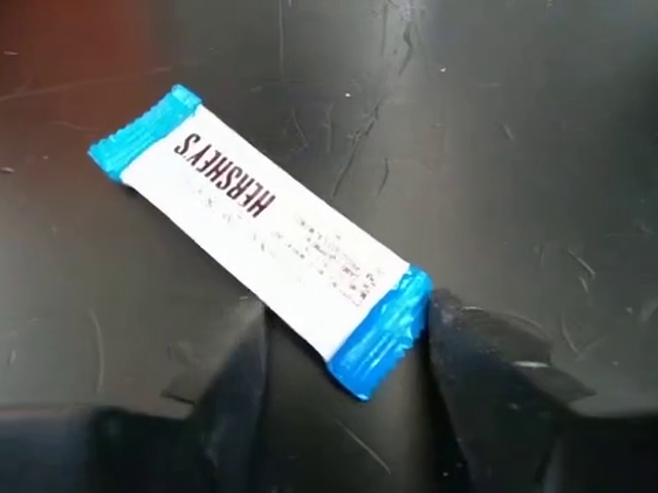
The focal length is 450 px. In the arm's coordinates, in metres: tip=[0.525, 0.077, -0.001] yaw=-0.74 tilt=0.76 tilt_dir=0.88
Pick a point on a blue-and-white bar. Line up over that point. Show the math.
Blue-and-white bar: pixel (263, 237)
Where the gripper would land: (344, 319)
Error right in the picture: about -0.018 m
Error up in the picture: about 0.019 m
Picture right, in the arm's axes = (cos(yaw), sin(yaw)) = (cos(-0.74), sin(-0.74)) = (0.738, -0.674)
Picture up, in the arm's axes = (-sin(yaw), cos(yaw)) = (0.674, 0.738)
Move = error right * picture right + error up * picture up = -0.018 * (0.738, -0.674) + 0.019 * (0.674, 0.738) = (0.000, 0.026) m
Goal = tip + move = (0.525, 0.077) + (0.000, 0.026) = (0.525, 0.103) m
Distance to move = sqrt(0.000^2 + 0.026^2) = 0.026 m
Lined up to begin with (within 0.02 m)? 0.026 >= 0.02, so no
